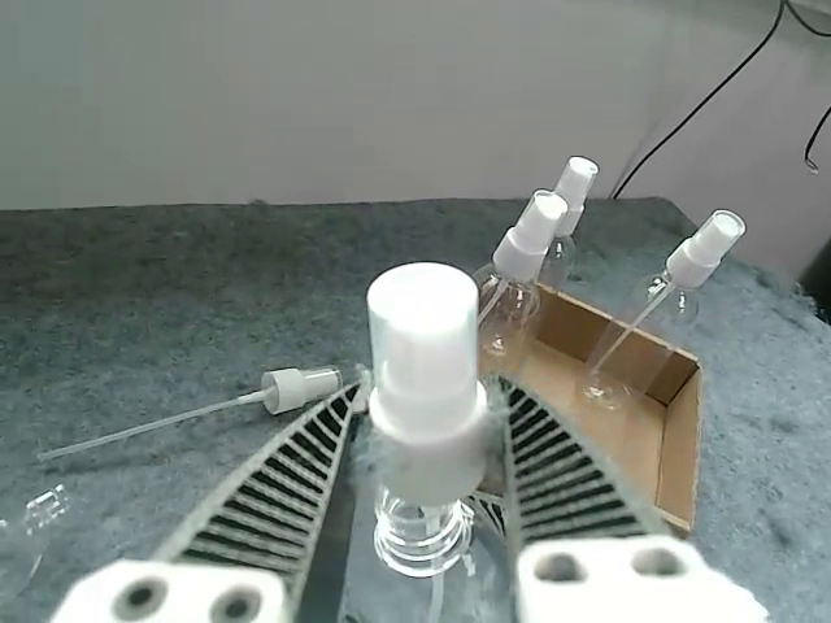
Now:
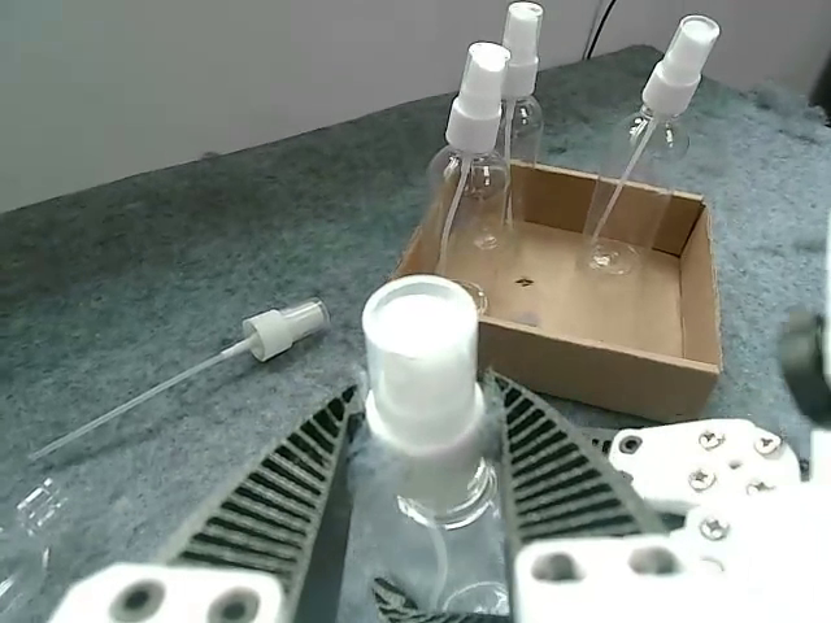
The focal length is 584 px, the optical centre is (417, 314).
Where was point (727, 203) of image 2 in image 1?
[717, 366]
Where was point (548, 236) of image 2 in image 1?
[552, 357]
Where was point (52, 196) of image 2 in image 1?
[106, 205]
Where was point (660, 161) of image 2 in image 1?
[669, 321]
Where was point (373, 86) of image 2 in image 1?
[421, 178]
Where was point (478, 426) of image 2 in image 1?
moved
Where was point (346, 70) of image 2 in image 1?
[401, 160]
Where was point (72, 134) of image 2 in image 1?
[144, 156]
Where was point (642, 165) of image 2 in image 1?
[652, 319]
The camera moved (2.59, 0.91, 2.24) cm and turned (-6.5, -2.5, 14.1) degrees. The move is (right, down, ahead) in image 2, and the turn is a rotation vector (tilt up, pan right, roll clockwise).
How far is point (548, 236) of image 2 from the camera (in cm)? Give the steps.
Same point in image 1: (552, 357)
Lens distortion: small
With the camera's turn undone = (552, 357) rotated by (6.5, 2.5, -14.1) degrees = (577, 254)
Parallax in x = 577 − 548 = 29 px
Pixels from centre = 577 − 417 = 160 px
Depth = (focal length × move right − pixels from centre × move ahead) / parallax = (584 × 2.59 − 160 × 2.24) / 29 = (1512.56 − 358.4) / 29 = 1154.16 / 29 = 39.8 cm
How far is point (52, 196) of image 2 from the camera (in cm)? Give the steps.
Same point in image 1: (106, 205)
Lens distortion: small
With the camera's turn undone = (106, 205) rotated by (6.5, 2.5, -14.1) degrees = (107, 216)
Parallax in x = 107 − 52 = 55 px
Pixels from centre = 107 − 417 = -310 px
Depth = (focal length × move right − pixels from centre × move ahead) / parallax = (584 × 2.59 − (-310) × 2.24) / 55 = (1512.56 − (-694.4)) / 55 = 2206.96 / 55 = 40.1 cm
